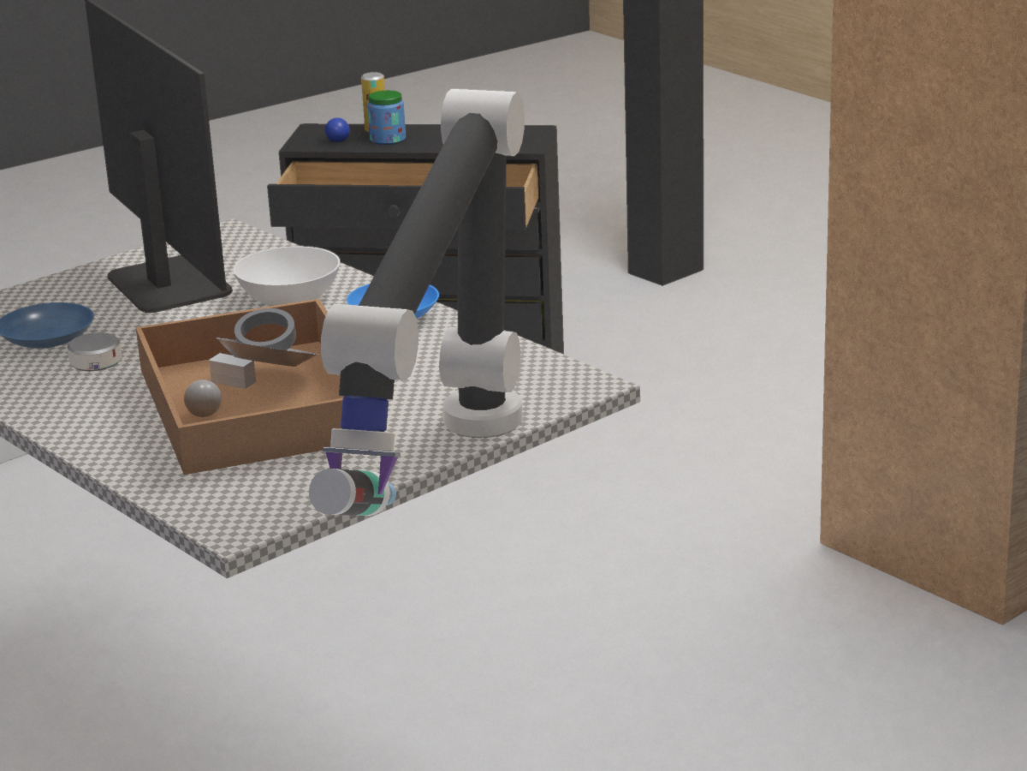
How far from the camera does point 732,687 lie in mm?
3728

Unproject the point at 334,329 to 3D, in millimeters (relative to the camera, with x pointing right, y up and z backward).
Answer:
(-224, 70, -2596)

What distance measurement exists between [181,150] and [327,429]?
2.145ft

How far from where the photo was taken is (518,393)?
3.203 m

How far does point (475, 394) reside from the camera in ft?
10.041

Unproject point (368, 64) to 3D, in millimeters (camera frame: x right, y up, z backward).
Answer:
(-511, 1129, -7319)

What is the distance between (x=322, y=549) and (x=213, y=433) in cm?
129.9

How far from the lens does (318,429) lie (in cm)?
303.4

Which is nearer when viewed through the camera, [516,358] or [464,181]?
[464,181]

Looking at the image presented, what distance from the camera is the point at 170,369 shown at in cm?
333.2

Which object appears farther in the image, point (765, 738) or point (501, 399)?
point (765, 738)

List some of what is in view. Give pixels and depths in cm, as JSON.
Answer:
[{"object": "ball", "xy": [202, 398], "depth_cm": 313.0}, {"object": "bowl", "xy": [45, 324], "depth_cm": 351.7}]

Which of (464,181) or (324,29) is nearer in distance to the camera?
(464,181)

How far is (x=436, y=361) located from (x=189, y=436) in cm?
50.2

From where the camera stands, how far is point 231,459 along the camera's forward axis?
3.008 metres

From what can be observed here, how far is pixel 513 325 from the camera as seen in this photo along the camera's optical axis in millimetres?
4848

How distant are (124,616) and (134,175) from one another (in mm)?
894

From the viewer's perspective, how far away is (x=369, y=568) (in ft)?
13.699
